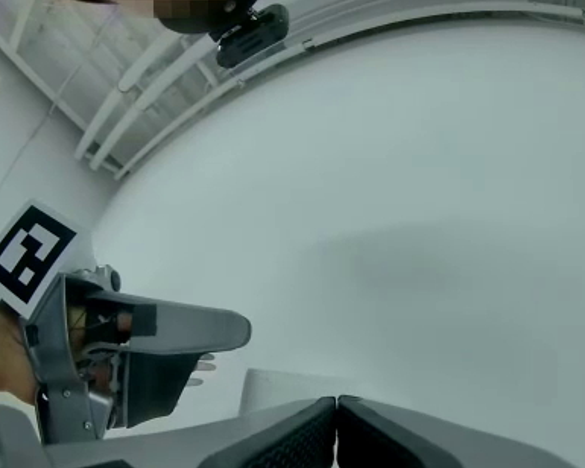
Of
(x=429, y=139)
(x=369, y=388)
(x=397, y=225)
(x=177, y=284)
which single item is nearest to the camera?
(x=369, y=388)

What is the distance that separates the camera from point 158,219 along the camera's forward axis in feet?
2.32

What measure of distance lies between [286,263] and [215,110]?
58.76 inches

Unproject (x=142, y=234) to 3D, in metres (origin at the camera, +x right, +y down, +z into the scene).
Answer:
(-0.500, -0.011, 0.732)

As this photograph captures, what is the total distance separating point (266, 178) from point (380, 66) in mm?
557

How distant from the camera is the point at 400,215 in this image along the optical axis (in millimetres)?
258

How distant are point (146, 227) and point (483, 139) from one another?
908mm

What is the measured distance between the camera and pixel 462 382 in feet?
0.41

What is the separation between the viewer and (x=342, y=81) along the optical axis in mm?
666

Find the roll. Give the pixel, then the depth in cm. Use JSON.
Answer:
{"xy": [272, 385], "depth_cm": 21.2}

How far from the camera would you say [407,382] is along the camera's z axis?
0.491 feet

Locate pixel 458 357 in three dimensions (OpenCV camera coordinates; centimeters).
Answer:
(13.4, 10.0, 13.9)

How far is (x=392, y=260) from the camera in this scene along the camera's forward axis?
0.23 meters

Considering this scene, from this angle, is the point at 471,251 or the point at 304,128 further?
the point at 304,128

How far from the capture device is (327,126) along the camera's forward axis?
495 millimetres

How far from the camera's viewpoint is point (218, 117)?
1.19 meters

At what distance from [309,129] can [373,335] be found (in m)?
0.48

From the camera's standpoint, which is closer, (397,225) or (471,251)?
(471,251)
